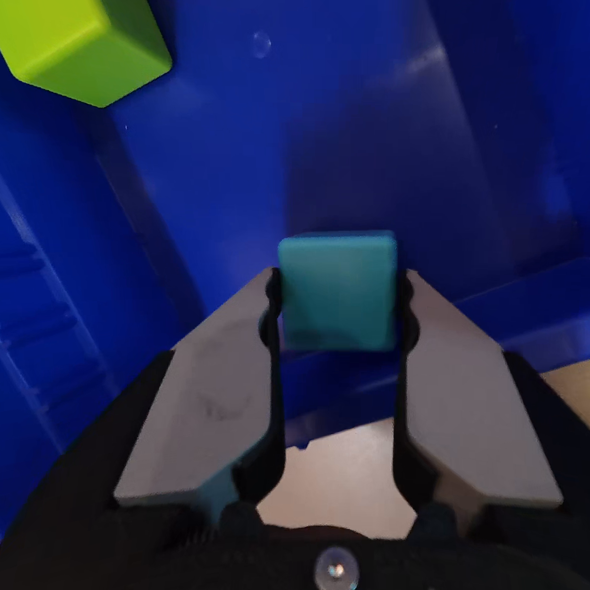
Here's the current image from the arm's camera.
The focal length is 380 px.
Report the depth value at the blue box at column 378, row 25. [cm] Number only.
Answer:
14.7
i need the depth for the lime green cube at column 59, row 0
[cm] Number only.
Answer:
13.6
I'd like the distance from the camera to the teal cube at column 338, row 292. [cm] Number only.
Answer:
13.2
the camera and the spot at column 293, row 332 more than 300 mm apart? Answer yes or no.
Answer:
no
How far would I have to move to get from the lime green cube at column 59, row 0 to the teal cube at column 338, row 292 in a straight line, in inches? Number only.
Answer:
5.1
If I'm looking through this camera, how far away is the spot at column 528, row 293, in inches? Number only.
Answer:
5.4
